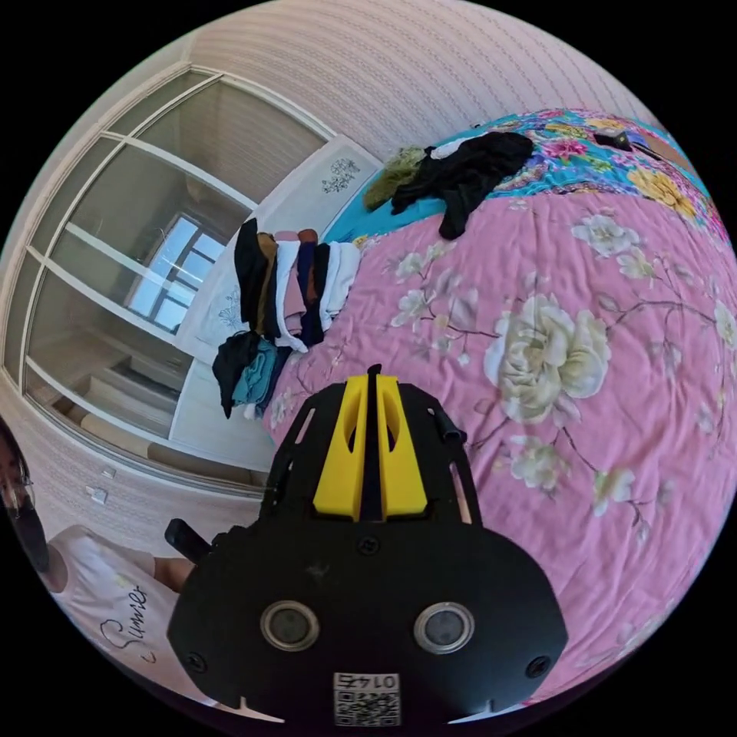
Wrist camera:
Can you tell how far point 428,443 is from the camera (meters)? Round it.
0.08
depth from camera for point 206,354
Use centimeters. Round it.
104
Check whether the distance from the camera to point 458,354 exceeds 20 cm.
yes
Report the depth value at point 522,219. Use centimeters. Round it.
29
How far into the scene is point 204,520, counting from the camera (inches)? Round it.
42
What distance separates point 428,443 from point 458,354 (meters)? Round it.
0.29
